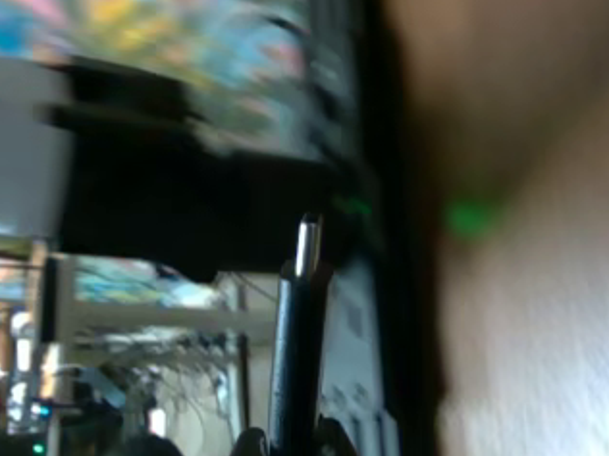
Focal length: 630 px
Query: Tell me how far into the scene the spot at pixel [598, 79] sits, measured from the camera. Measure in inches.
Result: 9.0
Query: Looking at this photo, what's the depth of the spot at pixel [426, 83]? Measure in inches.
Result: 12.4
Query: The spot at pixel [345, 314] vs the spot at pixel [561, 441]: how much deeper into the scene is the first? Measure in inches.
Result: 3.3
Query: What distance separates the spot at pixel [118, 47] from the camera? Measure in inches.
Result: 44.6
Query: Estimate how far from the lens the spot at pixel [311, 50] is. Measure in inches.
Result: 14.4
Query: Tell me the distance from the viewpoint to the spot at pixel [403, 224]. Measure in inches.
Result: 12.1
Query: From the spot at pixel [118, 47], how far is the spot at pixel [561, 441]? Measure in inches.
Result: 42.7
